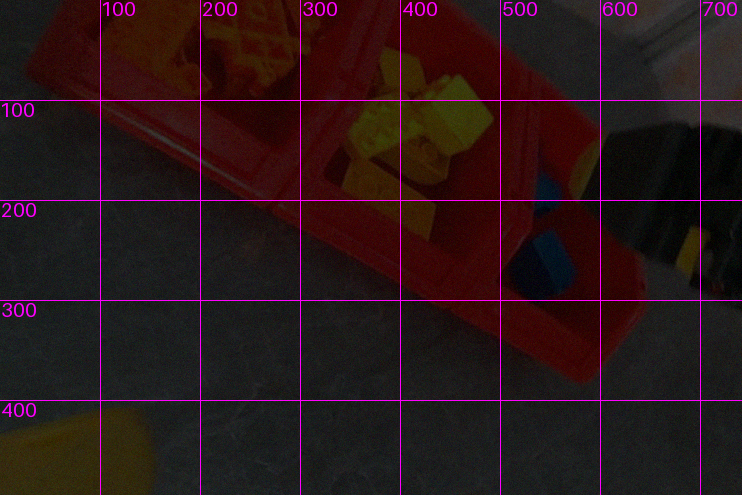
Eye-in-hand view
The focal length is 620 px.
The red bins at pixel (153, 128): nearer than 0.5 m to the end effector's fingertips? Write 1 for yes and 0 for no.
1
